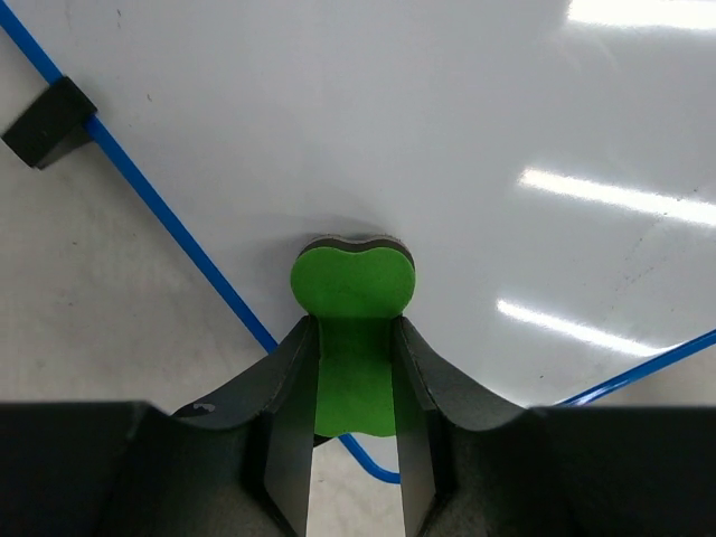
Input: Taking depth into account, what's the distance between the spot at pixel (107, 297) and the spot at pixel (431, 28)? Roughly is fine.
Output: I get 16 centimetres.
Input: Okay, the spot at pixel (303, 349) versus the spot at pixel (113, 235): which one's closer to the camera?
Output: The spot at pixel (303, 349) is closer.
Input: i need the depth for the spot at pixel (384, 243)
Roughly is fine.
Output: 14 centimetres.
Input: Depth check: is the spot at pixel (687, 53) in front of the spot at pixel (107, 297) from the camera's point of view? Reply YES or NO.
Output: YES.
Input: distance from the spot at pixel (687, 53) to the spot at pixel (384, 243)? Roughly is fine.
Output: Approximately 11 centimetres.
